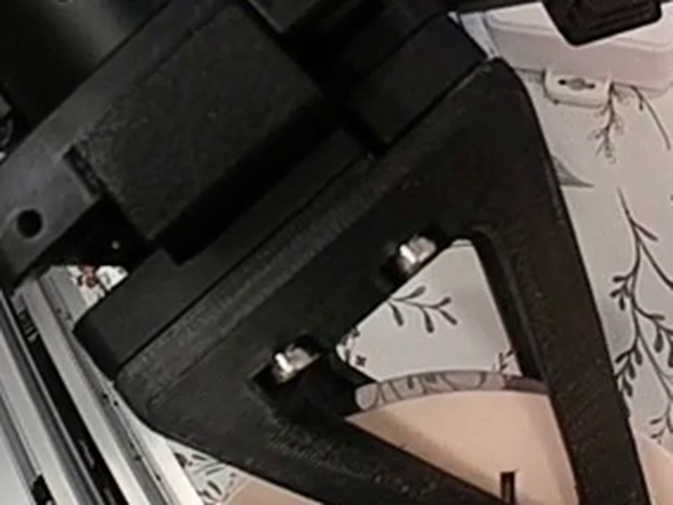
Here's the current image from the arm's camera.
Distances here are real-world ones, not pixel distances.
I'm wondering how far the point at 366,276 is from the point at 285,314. ~0.4 inches
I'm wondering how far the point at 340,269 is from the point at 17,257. ~1.5 inches
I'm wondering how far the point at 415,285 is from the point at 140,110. ~8.6 inches
